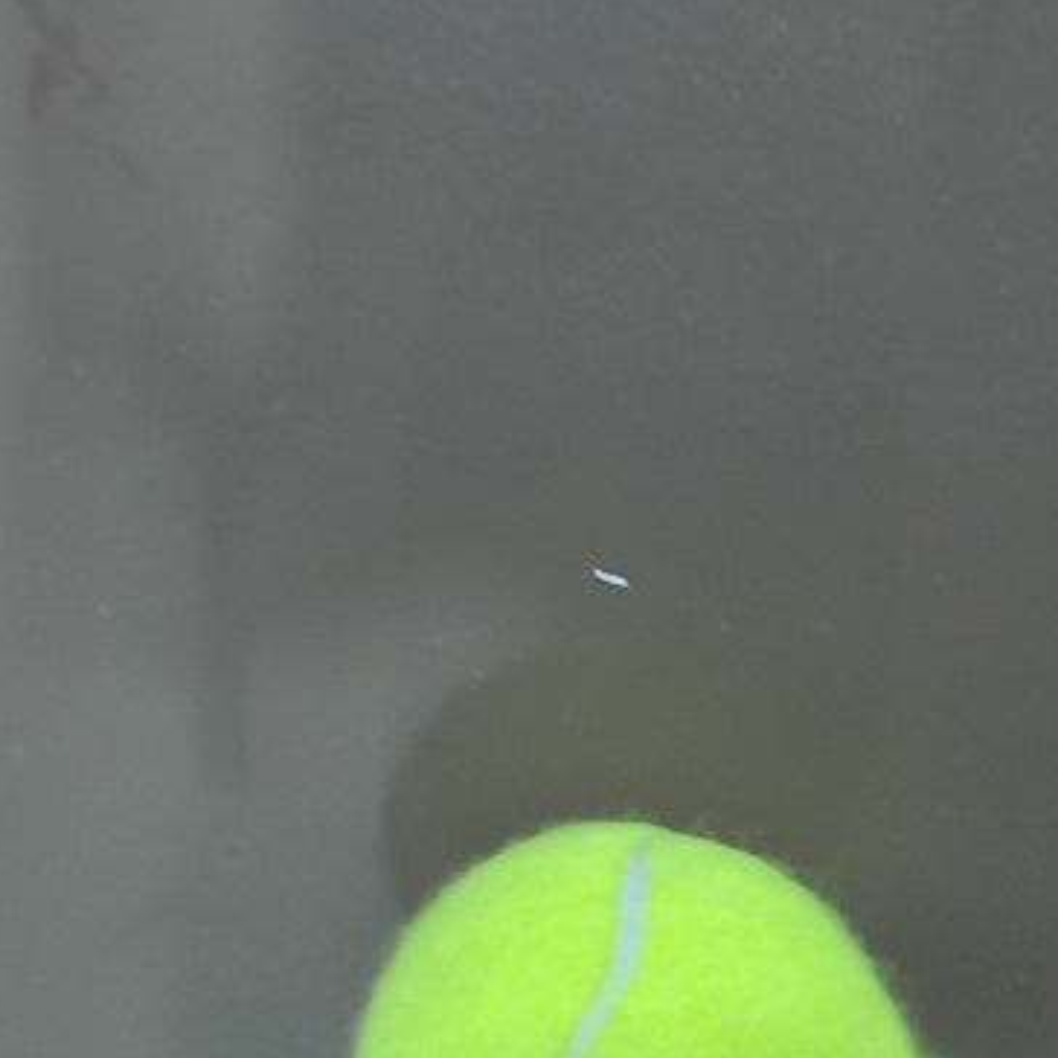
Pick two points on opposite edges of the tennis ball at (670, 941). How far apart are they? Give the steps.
Real size ≈ 5.6 cm
Edge pixels: (402, 941), (855, 941)
Size in pixels = 855 - 402 = 453 px
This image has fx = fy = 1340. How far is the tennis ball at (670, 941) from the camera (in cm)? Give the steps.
Depth = focal length * real size / size in pixels = 1340 * 5.6 / 453 = 16.6 cm
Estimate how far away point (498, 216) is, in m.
0.191
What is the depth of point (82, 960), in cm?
21.1
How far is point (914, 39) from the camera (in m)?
0.182
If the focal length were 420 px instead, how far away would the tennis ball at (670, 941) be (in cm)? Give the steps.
Depth = focal length * real size / size in pixels = 420 * 5.6 / 453 = 5.2 cm
